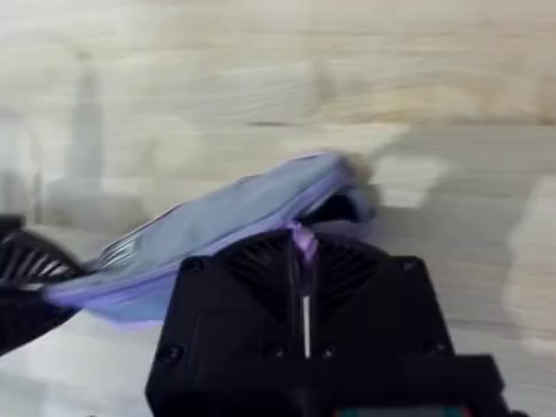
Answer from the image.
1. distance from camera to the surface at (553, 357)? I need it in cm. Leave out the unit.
26.6
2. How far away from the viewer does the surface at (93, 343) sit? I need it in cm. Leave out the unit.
37.5
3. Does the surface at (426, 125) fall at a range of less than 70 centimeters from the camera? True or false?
True.
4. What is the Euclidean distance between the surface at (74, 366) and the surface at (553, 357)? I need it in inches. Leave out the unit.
14.8
